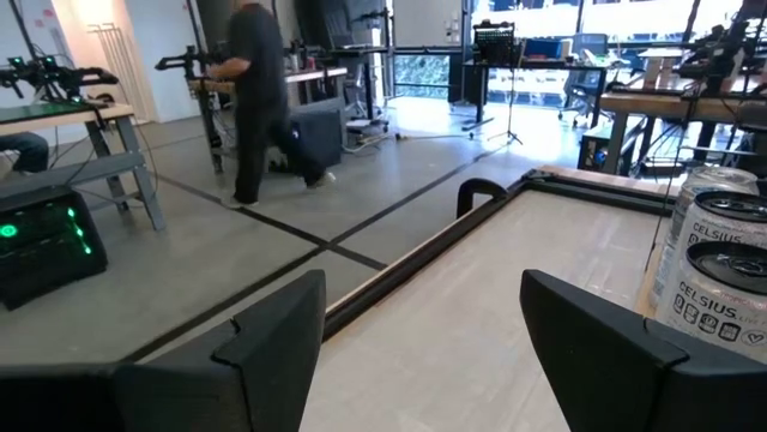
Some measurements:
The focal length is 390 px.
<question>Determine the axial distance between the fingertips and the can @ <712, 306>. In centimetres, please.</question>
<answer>8.0 centimetres</answer>
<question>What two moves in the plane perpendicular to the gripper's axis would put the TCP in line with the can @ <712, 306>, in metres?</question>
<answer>0.162 metres to the right / 0.058 metres down</answer>
